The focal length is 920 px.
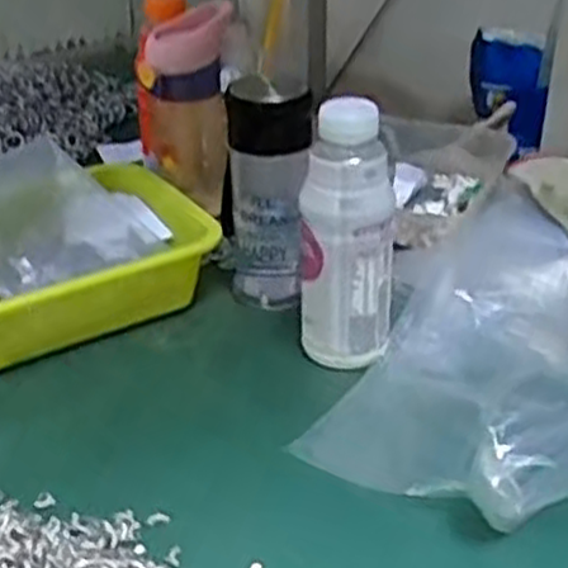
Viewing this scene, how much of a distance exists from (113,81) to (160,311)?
0.545 m

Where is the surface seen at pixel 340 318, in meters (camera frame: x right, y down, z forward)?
(0.041, 0.025, 0.670)

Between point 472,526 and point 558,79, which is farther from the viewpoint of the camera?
point 558,79

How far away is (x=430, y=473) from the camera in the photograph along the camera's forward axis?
22.19 inches

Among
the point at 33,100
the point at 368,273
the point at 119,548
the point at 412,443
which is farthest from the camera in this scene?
the point at 33,100

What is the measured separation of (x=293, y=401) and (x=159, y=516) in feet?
0.479

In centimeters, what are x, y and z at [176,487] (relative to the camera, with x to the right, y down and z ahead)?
(-6.8, 12.9, 57.8)

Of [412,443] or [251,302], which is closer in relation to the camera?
[412,443]

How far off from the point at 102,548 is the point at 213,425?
5.22 inches

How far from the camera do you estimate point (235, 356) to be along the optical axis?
0.707 metres

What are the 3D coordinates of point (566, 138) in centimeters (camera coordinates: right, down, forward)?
(31.0, -15.9, 102.6)

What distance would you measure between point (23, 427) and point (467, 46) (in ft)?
6.562

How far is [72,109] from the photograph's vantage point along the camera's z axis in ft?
3.609

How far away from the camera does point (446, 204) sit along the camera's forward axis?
88.2 cm

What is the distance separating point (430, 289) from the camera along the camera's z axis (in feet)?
2.421

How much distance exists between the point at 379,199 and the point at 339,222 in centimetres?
3.2

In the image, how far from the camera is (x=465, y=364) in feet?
2.188

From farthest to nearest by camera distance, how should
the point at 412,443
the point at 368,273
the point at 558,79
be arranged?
the point at 558,79
the point at 368,273
the point at 412,443

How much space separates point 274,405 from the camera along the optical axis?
65.6 centimetres

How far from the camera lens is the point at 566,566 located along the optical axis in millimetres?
513

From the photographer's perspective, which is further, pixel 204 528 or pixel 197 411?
pixel 197 411

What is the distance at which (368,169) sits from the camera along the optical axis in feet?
2.038

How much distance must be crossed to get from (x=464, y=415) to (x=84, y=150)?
637 millimetres
